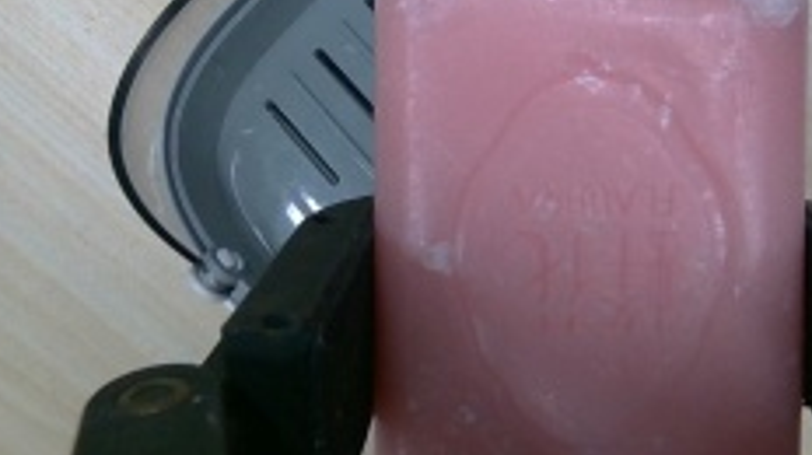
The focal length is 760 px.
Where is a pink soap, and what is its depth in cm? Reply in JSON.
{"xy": [593, 57], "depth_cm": 8.4}
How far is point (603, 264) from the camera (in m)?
0.085
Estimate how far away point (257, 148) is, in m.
0.175
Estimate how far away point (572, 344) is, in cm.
8.6
